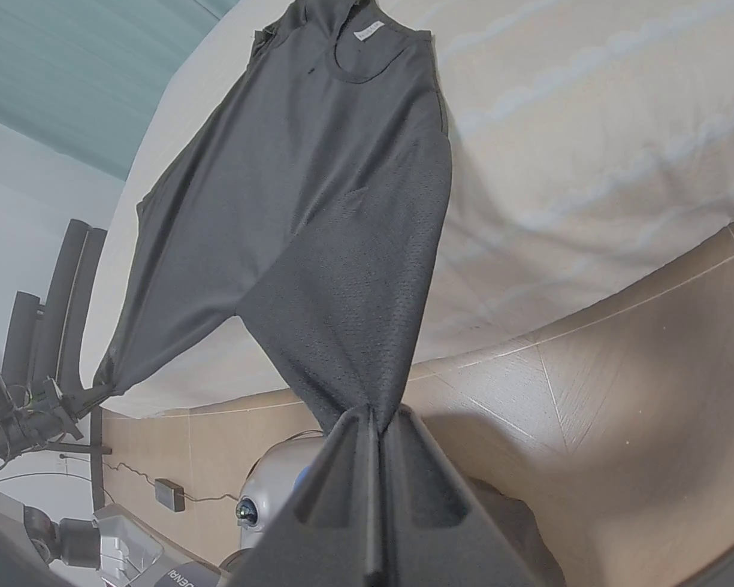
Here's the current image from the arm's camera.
Compute the depth of the spot at pixel [457, 390] in camera coordinates.
Options: 111.3 cm | 57.1 cm | 216.9 cm
Answer:
57.1 cm
Check the photo: how much farther is the spot at pixel [165, 208] than the spot at pixel [479, 295]?
Options: 20.0 cm | 11.1 cm
Answer:
20.0 cm
How far into the scene is the spot at pixel [182, 245], counting from the camera?
Options: 68.2 cm | 37.4 cm
Answer:
37.4 cm
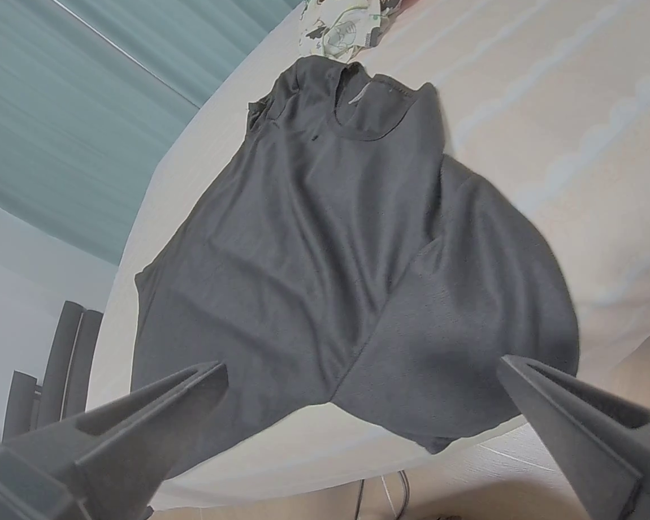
Compute the depth of the spot at pixel [116, 167] in camera coordinates.
Options: 41.8 cm | 174.9 cm | 85.5 cm
Answer:
174.9 cm
Check the photo: how much farther is the spot at pixel [314, 68] than the spot at pixel [483, 120]?
Options: 33.7 cm | 19.1 cm
Answer:
19.1 cm
How far into the scene is the spot at pixel [595, 194], counting from the camera?
Options: 11.9 cm | 6.0 cm
Answer:
11.9 cm
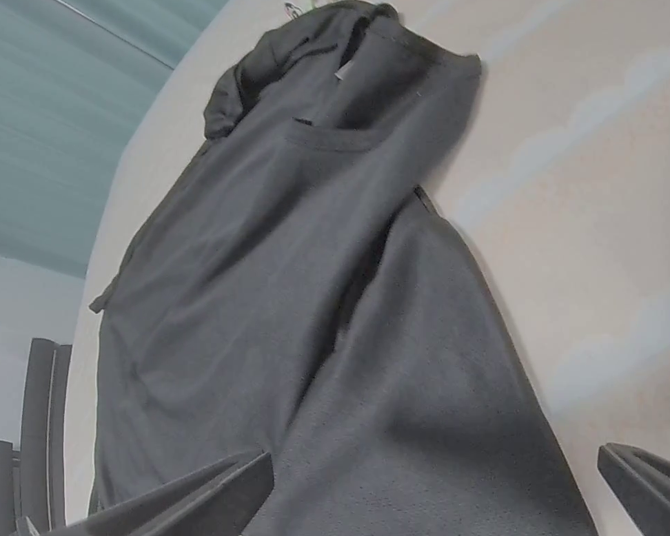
Compute the depth of the spot at pixel [464, 29] in camera coordinates.
Options: 25.3 cm | 12.1 cm | 17.5 cm
Answer:
17.5 cm
Check the photo: how much farther is the spot at pixel [327, 262] than the spot at pixel [506, 457]?
Options: 5.6 cm | 8.6 cm
Answer:
8.6 cm
How far into the scene is the spot at pixel [349, 223], counting from the camera?
Options: 17.6 cm | 6.9 cm | 11.0 cm
Answer:
17.6 cm
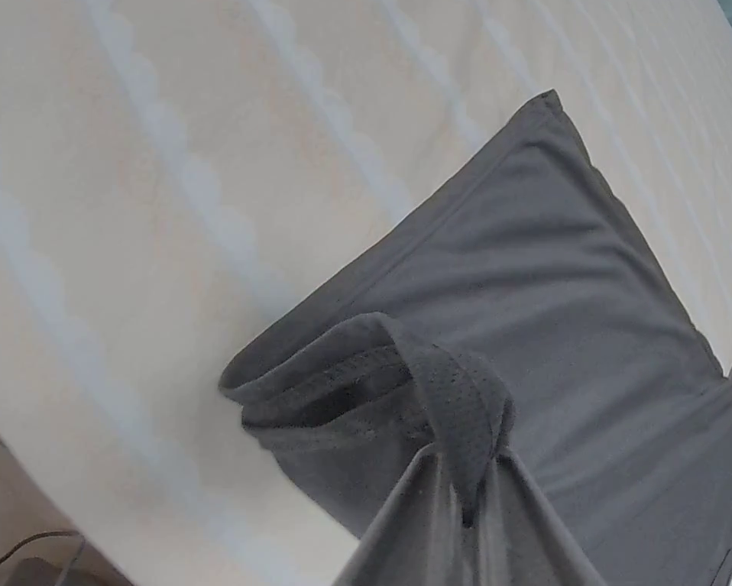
Compute the depth of the spot at pixel [597, 9] in camera coordinates.
Options: 9.2 cm | 16.9 cm | 30.9 cm
Answer:
30.9 cm
How far into the scene is the spot at pixel [179, 246], counting from the camera?
Options: 11.0 cm | 16.4 cm
Answer:
16.4 cm
